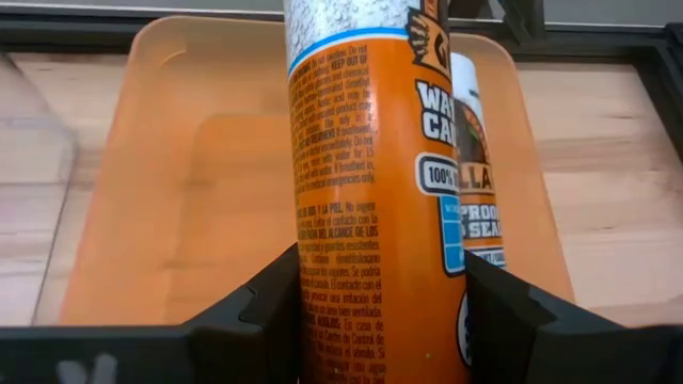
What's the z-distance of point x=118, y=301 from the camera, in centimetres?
18.2
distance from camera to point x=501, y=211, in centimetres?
21.8
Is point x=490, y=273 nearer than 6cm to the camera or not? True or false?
False
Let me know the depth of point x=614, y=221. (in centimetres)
22.4
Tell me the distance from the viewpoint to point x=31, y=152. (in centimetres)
20.8
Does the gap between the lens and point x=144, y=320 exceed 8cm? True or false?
True
